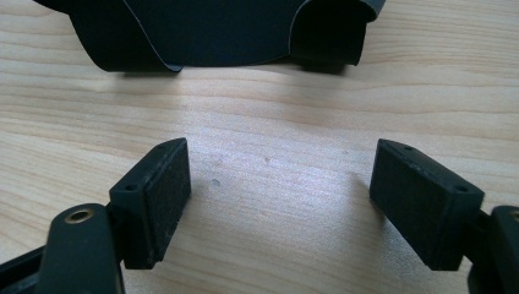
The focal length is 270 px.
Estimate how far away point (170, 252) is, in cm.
9.6
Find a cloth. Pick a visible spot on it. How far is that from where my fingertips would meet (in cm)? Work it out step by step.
Where the fingertips would meet: pixel (280, 162), depth ≈ 11.2 cm
Cloth: pixel (214, 30), depth ≈ 13.6 cm
Forward = object depth − fingertip depth = 13.6 − 11.2 = 2.4 cm
Right of the fingertips ≈ -3.1 cm
Down from the fingertips ≈ -6.6 cm
Distance = √(forward² + right² + down²) = √(2.4² + (-3.1)² + (-6.6)²) = 7.7 cm
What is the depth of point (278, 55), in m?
0.137
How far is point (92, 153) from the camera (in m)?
0.115
